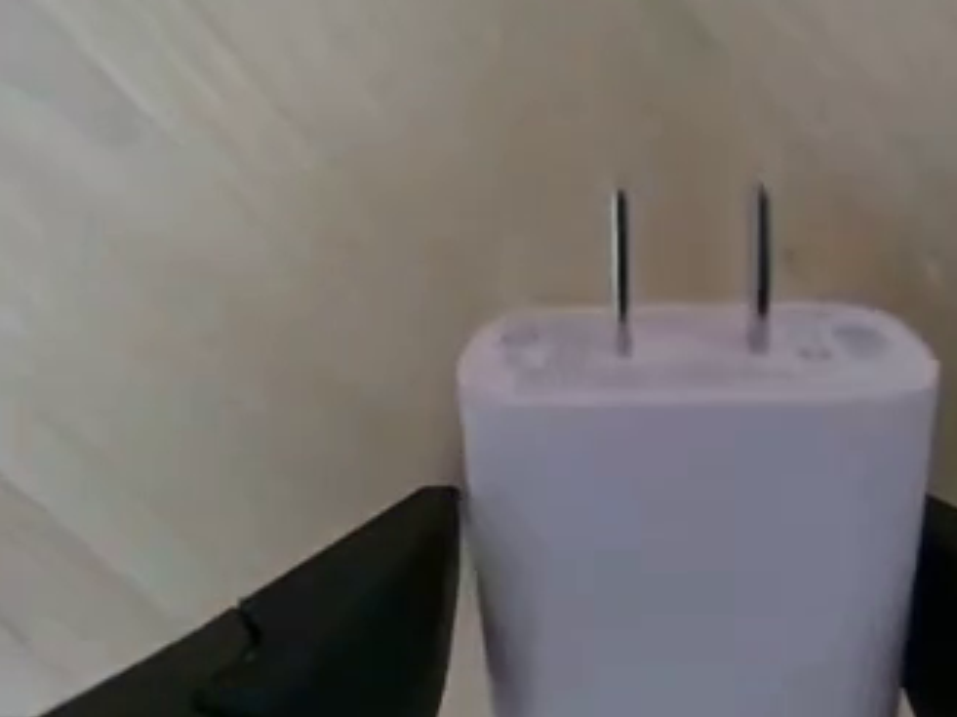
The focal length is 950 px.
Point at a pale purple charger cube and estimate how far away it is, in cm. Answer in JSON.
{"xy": [700, 548], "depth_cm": 8.5}
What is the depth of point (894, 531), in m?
0.085
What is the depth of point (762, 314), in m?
0.098
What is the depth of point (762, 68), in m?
0.094
